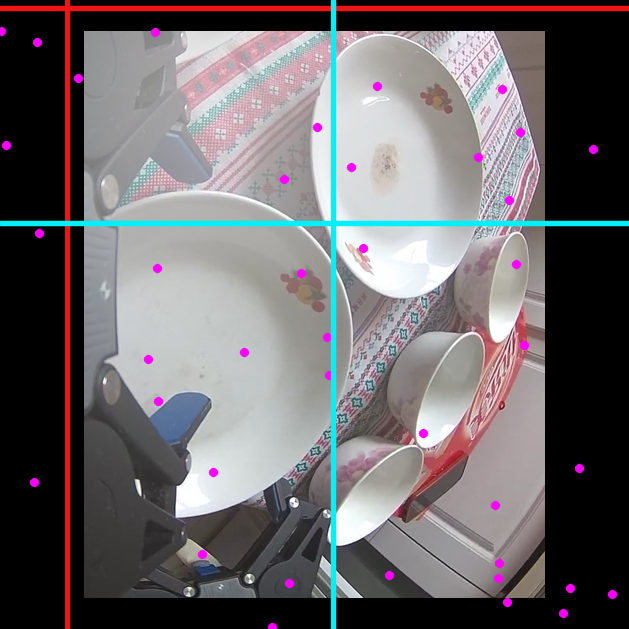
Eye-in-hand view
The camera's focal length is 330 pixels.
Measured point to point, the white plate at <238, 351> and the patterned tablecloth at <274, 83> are 15.4 cm apart.
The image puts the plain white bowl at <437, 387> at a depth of 30.8 cm.
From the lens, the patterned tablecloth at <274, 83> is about 15.3 cm away.
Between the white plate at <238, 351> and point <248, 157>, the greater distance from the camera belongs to the white plate at <238, 351>.
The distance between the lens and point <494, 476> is 59.0 cm.
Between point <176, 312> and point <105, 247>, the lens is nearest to point <105, 247>.
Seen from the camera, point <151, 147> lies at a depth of 6.7 cm.
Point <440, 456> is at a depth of 47.1 cm.
